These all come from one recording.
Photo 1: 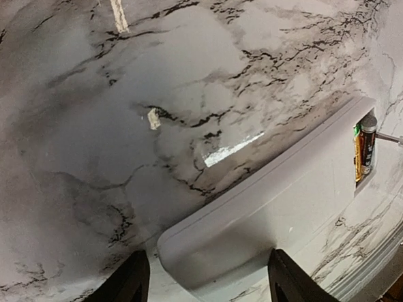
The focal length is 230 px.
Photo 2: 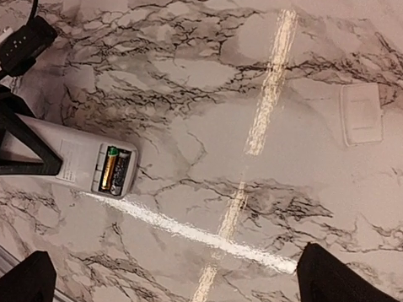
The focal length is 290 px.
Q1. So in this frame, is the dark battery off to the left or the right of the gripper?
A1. left

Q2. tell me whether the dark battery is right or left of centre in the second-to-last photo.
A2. right

